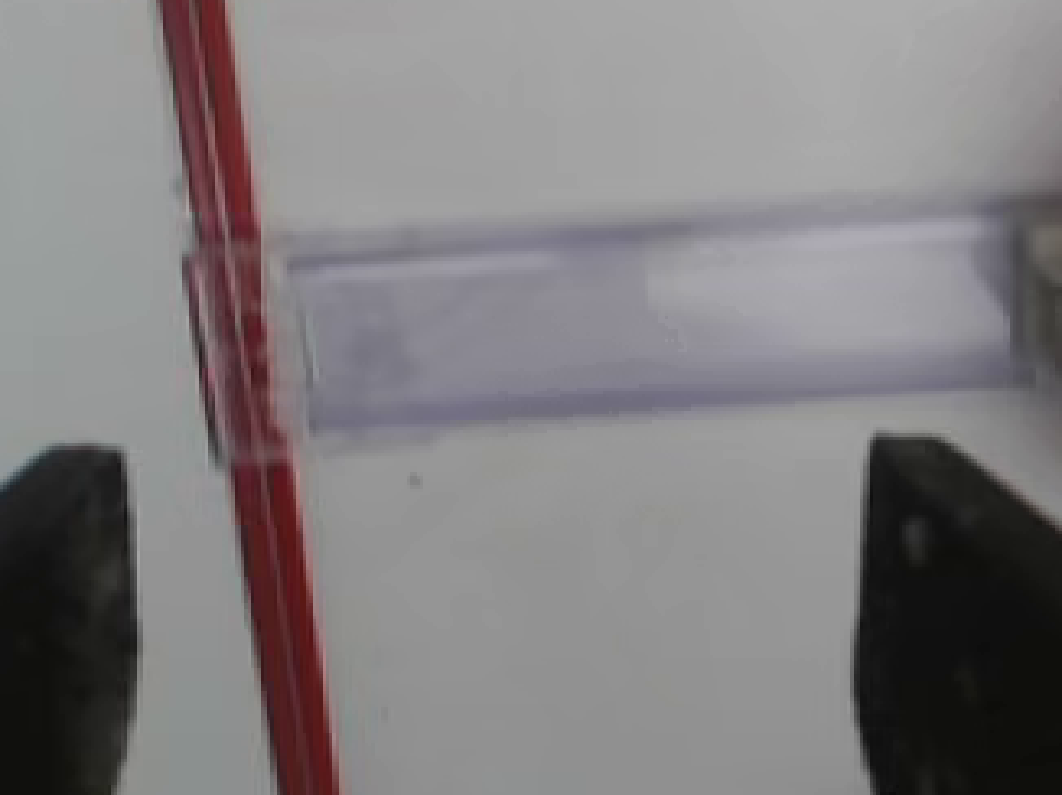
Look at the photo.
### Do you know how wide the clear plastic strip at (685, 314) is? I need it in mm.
31mm

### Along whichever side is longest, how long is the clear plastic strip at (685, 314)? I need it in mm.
118mm

